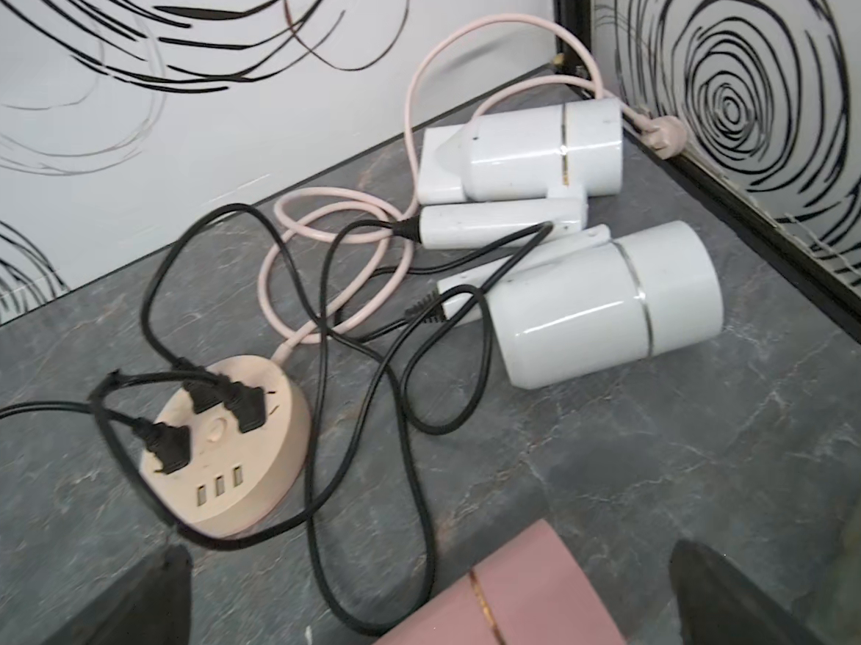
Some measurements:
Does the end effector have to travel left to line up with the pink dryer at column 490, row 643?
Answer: no
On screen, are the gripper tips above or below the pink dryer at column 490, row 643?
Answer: above
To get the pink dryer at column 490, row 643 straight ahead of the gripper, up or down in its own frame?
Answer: down
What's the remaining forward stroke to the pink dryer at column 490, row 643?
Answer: 1.9in
